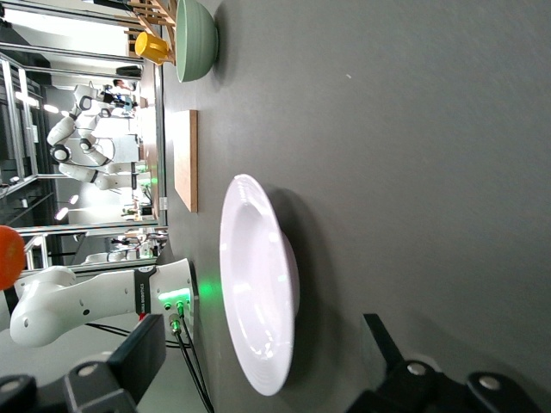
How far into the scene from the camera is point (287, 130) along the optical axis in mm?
322

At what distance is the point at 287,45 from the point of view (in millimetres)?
313

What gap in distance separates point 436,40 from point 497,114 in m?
0.053

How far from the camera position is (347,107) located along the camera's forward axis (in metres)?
0.233

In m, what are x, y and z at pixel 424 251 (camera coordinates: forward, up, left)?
(0.178, -0.023, -0.078)

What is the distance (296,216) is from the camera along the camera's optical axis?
0.314 metres

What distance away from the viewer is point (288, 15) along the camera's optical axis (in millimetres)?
308

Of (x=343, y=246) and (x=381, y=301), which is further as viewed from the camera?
(x=343, y=246)

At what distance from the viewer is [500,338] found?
142 mm

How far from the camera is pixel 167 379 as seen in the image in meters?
0.835

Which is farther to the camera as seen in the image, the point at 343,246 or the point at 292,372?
the point at 292,372

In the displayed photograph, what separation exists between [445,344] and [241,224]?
267 millimetres

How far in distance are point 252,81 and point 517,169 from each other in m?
0.331

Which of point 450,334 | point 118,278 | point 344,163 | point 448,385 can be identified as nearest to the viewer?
point 448,385

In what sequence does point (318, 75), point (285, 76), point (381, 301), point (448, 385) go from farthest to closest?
point (285, 76) → point (318, 75) → point (381, 301) → point (448, 385)

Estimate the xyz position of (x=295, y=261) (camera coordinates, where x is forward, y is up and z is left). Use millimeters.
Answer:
(313, -50, -17)

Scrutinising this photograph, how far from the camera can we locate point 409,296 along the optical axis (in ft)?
0.619

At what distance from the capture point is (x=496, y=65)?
0.138 meters

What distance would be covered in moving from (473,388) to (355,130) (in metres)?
0.168

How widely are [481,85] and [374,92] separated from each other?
0.233ft

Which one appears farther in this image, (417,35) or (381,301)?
(381,301)

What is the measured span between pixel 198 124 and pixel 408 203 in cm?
61.7

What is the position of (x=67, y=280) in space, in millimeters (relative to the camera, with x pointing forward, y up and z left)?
(833, -185, 531)
